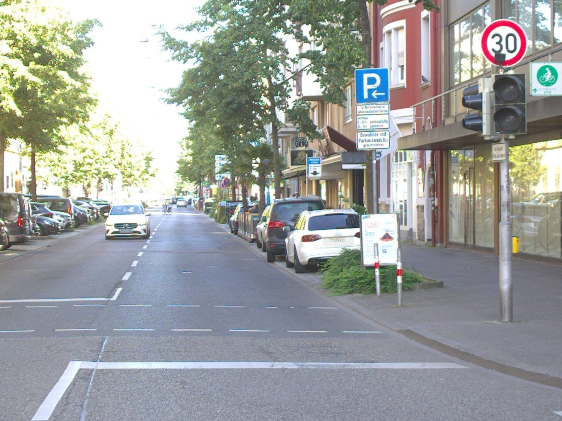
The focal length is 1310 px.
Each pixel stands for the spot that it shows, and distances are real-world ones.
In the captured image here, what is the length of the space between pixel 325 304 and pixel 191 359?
8.47m

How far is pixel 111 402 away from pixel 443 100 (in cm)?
2948

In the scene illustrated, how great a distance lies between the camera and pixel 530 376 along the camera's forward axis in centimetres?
1191

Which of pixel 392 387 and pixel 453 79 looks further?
pixel 453 79

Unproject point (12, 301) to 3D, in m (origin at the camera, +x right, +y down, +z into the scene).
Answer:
(-4.37, 1.47, 21.33)

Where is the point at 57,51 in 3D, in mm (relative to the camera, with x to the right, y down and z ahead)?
(-6567, -4636, 38489)

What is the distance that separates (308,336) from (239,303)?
201 inches

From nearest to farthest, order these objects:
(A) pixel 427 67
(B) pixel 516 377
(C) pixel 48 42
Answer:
(B) pixel 516 377 → (C) pixel 48 42 → (A) pixel 427 67

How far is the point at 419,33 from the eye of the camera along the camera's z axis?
42.0 m

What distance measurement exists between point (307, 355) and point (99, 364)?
238cm

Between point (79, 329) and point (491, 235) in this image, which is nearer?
point (79, 329)

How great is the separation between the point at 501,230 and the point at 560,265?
544 centimetres

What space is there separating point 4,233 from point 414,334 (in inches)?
990

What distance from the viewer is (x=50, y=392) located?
10.7 metres

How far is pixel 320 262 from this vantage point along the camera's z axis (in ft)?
95.4

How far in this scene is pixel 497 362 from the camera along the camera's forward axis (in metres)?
12.9

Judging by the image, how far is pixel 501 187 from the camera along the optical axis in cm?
3239

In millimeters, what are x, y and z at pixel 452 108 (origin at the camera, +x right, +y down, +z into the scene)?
(4942, -2928, 37851)

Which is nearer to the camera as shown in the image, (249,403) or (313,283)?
(249,403)

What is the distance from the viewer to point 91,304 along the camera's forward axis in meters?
20.5

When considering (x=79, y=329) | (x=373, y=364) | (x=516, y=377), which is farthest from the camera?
(x=79, y=329)

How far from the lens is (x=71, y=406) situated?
32.7ft

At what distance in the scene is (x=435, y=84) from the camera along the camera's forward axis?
4028cm
